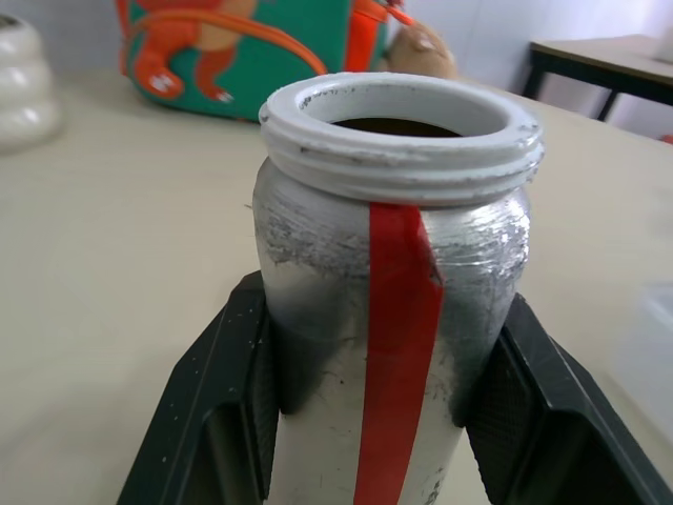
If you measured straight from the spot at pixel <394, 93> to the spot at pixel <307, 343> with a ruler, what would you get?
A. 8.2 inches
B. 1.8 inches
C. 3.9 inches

B

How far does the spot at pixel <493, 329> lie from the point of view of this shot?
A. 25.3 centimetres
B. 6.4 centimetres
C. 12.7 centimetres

B

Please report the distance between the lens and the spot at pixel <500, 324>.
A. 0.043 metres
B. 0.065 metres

B

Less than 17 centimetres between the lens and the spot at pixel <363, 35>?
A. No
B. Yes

A

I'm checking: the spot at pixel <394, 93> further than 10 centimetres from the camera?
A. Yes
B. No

B

